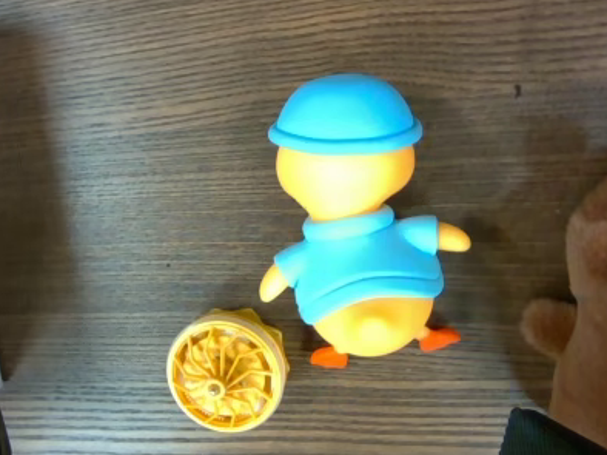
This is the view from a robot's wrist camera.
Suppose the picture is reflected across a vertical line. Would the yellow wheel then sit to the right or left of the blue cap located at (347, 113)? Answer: right
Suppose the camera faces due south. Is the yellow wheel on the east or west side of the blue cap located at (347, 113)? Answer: east
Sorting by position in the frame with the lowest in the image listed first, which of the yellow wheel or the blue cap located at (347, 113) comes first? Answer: the yellow wheel
